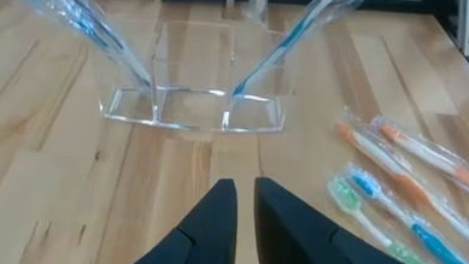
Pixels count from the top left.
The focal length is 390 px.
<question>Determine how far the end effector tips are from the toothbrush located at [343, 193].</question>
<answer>0.25 m</answer>
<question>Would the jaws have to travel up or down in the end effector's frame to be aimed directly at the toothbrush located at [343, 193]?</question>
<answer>down</answer>
